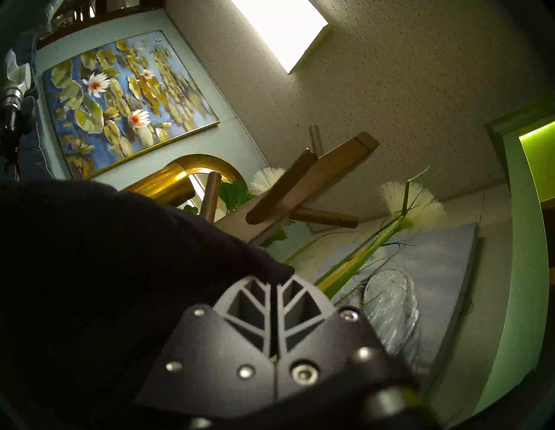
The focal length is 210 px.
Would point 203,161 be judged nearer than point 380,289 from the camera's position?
No

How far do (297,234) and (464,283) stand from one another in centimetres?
138.6

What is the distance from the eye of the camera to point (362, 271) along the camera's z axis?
0.85 m

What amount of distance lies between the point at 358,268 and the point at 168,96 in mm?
2001

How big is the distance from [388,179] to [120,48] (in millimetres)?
2487

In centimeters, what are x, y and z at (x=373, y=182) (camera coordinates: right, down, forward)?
(63.7, -19.7, 131.2)

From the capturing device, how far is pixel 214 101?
1868 mm

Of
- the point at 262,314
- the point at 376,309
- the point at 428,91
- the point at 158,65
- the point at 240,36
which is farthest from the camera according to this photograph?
the point at 158,65

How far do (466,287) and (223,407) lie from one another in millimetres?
707

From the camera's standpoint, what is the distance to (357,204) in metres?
1.50

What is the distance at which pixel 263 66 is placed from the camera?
4.723ft

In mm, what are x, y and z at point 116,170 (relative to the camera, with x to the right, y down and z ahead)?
(-1129, -306, 1384)

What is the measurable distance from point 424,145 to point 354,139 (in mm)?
739

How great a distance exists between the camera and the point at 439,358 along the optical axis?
36.8 centimetres

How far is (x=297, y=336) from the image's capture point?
71 mm

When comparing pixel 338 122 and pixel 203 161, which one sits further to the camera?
pixel 203 161

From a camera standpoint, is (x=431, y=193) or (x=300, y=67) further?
(x=300, y=67)

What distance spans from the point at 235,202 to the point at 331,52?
1.02 m

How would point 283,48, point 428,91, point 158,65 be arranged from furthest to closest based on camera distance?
point 158,65 > point 283,48 > point 428,91

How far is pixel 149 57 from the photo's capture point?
1.64 metres

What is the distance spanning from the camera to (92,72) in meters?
1.38

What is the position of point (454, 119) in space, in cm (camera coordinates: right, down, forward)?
(83.2, -43.3, 81.9)

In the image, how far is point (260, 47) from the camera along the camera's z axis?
135.6cm
